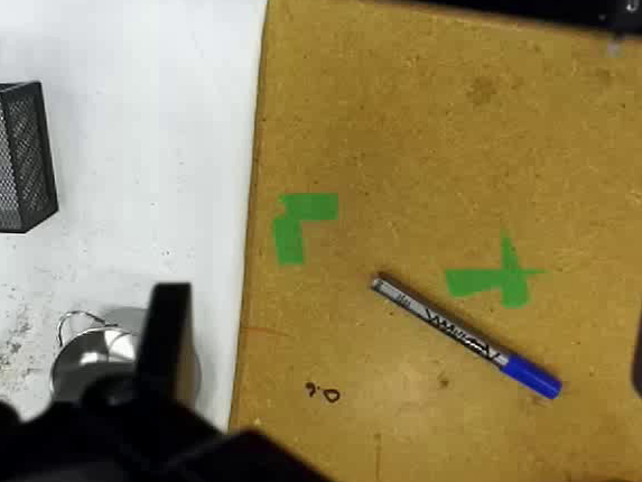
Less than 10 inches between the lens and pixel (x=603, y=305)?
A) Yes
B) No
B
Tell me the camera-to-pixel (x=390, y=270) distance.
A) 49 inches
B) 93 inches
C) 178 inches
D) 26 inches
D
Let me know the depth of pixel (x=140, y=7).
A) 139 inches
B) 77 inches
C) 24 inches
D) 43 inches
C
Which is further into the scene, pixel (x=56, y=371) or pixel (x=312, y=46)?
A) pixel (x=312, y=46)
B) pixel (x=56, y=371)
B
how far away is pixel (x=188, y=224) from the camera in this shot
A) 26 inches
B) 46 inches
A
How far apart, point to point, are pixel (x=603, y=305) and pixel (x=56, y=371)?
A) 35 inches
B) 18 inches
B
